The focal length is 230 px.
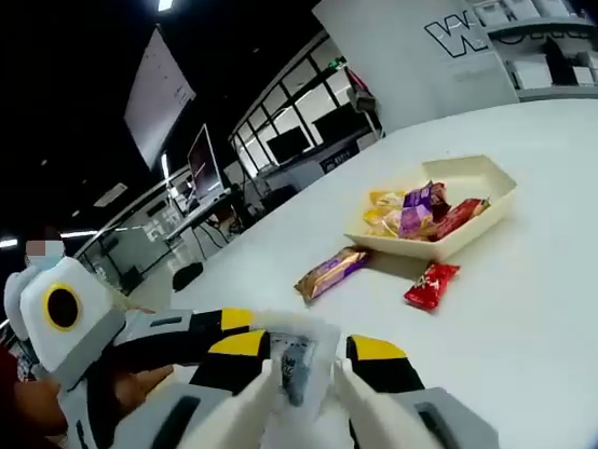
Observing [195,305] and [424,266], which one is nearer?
[424,266]

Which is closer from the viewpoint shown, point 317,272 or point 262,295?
point 317,272

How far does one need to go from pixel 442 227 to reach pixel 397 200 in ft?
0.325

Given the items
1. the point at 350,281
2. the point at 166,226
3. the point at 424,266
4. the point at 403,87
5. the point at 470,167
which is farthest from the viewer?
the point at 166,226

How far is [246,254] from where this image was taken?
0.473 m

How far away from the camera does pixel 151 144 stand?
31.35 inches

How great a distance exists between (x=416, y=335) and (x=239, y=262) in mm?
383

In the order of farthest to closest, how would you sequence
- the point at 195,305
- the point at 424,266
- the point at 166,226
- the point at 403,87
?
the point at 166,226 > the point at 403,87 > the point at 195,305 > the point at 424,266

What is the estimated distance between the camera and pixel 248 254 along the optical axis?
0.467 metres

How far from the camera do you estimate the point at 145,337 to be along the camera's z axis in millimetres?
109

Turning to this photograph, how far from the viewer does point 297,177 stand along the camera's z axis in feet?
8.316

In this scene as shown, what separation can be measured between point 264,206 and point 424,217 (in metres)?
2.727

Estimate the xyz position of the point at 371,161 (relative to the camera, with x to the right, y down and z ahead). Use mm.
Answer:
(227, -200, 671)

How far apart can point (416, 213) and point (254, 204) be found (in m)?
4.941

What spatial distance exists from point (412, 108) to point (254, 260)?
255.8 centimetres

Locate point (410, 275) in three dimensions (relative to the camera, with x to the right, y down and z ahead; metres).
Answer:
(0.099, 0.045, 0.181)

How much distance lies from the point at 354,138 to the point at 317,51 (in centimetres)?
204.0

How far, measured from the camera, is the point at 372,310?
0.171 meters

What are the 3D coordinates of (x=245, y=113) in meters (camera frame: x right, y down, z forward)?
(-1.300, -2.685, 4.953)

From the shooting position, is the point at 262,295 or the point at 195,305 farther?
the point at 195,305

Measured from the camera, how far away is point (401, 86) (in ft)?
6.655

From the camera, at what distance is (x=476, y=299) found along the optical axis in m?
0.118

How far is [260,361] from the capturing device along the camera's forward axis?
0.076 m
